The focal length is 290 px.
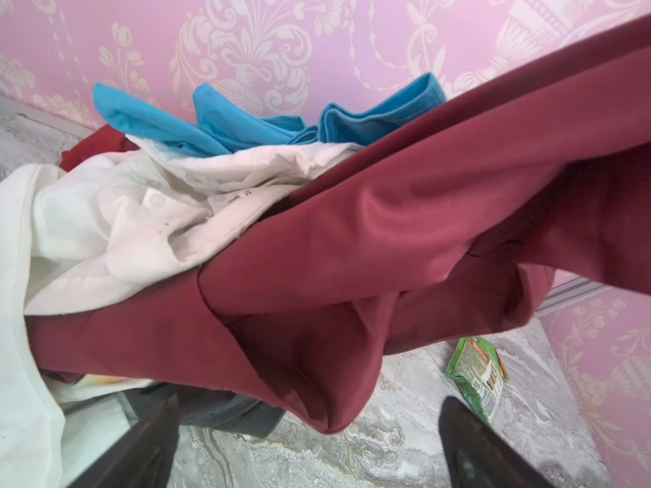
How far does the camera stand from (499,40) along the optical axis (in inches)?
14.26

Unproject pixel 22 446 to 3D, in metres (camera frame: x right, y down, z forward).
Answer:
(-0.188, 0.118, 0.171)

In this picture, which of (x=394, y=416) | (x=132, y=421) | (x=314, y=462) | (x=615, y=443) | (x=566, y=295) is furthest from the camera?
(x=566, y=295)

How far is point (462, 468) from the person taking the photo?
0.277 ft

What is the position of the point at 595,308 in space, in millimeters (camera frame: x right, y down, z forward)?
(645, 145, 743)

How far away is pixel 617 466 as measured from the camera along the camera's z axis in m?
0.64

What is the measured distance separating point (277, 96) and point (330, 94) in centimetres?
7.3

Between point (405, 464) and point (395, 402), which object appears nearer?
point (405, 464)

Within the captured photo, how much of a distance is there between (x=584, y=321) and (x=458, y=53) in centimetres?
72.4

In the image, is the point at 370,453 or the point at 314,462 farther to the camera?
the point at 370,453

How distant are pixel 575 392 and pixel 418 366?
51.7 centimetres

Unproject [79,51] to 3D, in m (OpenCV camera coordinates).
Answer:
(-0.311, -0.227, 0.355)

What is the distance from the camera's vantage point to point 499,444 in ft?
0.24

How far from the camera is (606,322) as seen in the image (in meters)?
0.72

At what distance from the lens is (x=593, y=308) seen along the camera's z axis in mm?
747

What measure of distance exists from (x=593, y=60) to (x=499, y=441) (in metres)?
0.10

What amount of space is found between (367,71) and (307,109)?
9.1 centimetres

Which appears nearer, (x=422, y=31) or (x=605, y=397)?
(x=422, y=31)

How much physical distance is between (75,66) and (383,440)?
0.61 metres

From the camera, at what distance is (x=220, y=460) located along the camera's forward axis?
296 millimetres

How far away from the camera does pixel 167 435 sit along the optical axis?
0.276 ft

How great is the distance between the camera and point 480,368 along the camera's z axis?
1.704 ft

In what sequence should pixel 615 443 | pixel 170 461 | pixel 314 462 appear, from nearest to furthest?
1. pixel 170 461
2. pixel 314 462
3. pixel 615 443
